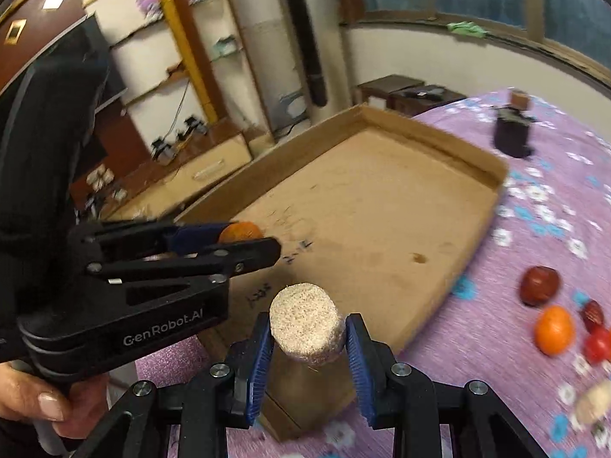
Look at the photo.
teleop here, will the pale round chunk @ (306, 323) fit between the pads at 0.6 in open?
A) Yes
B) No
B
